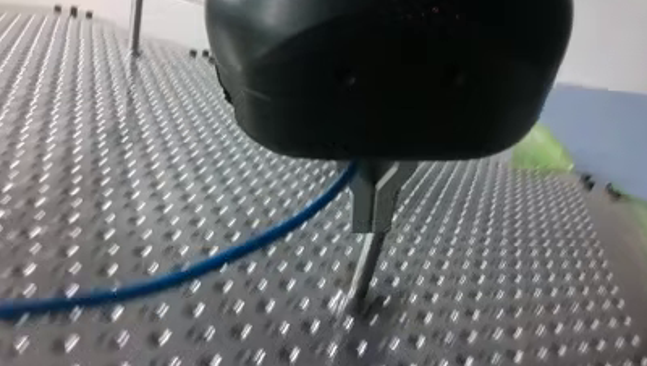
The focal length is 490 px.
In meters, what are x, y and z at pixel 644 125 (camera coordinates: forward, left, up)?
(0.831, -0.548, 0.098)

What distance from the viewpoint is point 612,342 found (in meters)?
0.24

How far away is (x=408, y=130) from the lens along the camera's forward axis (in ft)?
0.29

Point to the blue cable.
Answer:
(190,272)

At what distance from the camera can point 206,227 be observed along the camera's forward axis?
0.809 feet

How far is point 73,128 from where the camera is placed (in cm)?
32.6

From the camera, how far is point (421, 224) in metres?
0.32

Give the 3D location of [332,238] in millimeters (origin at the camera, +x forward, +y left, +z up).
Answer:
(272, -5, -31)

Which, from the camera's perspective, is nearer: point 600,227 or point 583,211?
point 600,227

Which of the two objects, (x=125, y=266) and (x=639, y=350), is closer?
(x=125, y=266)

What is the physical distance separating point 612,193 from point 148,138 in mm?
492

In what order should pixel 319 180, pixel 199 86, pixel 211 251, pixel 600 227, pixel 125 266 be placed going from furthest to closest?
pixel 199 86 > pixel 600 227 > pixel 319 180 > pixel 211 251 > pixel 125 266

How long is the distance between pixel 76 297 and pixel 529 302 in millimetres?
213

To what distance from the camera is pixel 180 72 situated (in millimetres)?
567

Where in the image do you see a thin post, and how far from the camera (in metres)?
(363, 271), 0.208 metres

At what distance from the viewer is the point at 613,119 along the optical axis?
2.846ft

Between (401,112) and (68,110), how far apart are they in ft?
1.09

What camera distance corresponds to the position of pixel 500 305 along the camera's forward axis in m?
0.24

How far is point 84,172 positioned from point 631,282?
0.34 metres
